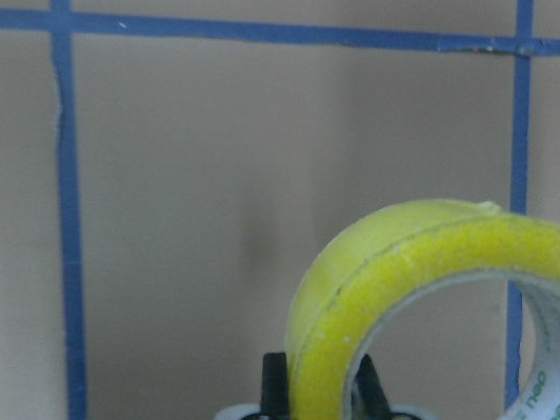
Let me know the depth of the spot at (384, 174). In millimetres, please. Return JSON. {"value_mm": 266}
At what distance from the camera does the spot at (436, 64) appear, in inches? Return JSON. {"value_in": 10.5}
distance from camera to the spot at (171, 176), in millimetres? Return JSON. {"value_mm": 250}
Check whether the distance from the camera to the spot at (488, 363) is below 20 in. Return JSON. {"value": true}
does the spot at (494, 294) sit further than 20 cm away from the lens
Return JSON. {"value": true}
